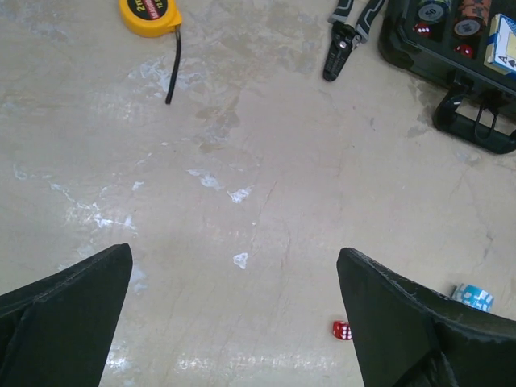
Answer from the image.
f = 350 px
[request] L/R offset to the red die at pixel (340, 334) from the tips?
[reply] right 108mm
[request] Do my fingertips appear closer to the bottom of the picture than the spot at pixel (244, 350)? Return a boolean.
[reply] false
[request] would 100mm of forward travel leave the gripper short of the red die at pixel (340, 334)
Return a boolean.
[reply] false
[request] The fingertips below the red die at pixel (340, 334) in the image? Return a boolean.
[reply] false
